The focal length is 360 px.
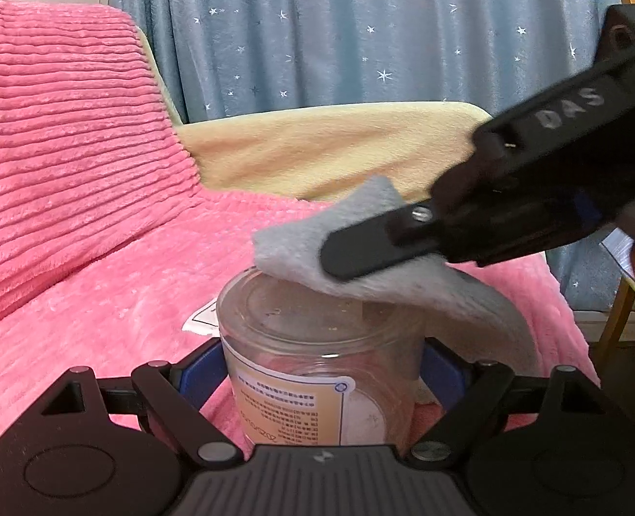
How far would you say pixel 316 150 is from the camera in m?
0.548

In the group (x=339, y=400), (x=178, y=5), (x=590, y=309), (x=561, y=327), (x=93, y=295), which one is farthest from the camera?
(x=590, y=309)

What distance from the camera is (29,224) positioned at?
309mm

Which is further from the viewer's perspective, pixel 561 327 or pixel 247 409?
pixel 561 327

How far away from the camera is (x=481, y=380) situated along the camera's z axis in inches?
3.37

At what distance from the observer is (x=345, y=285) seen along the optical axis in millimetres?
115

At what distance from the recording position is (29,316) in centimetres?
28.5

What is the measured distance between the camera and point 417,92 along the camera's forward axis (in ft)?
2.178

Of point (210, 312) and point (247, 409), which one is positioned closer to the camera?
point (247, 409)

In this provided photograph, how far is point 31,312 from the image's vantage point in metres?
0.292

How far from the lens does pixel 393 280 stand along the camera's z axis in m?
0.114

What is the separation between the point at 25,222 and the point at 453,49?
0.752 m

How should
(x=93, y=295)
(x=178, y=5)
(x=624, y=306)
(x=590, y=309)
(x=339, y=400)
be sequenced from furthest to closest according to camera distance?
(x=590, y=309)
(x=178, y=5)
(x=624, y=306)
(x=93, y=295)
(x=339, y=400)

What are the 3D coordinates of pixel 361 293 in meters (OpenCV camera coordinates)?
(0.014, 0.011, 0.114)

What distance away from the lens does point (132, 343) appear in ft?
0.819

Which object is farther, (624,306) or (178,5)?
(178,5)

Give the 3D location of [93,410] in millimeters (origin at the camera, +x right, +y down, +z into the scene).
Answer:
(-53, 35, 69)

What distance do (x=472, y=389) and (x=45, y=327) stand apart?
1.139 ft

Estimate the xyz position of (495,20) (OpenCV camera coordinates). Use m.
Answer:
(0.343, -0.469, 0.545)

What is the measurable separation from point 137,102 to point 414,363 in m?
0.580

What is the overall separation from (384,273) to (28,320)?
0.354 m

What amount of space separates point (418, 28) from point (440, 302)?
0.697 meters

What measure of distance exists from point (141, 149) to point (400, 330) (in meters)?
0.528
